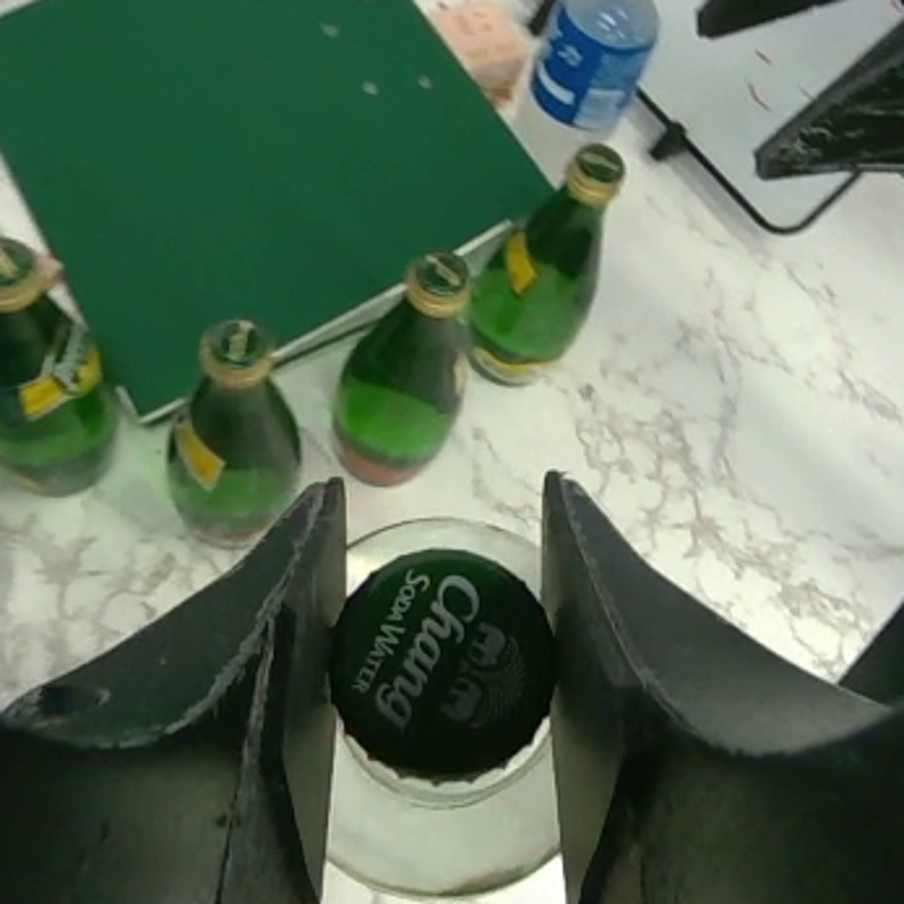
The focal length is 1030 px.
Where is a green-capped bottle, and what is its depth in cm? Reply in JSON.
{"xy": [40, 397], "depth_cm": 46.3}
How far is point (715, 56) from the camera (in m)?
0.73
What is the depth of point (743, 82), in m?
0.72
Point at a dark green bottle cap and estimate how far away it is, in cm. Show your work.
Position in the image: (438, 673)
Opposite edges: (441, 550), (441, 780)
Span in the image = 780 − 550 = 230 px
Physical span ≈ 2.5 cm
Distance = focal length × physical span / span in the image = 1030 × 2.5 / 230 = 11.2 cm
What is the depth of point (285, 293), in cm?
60.7
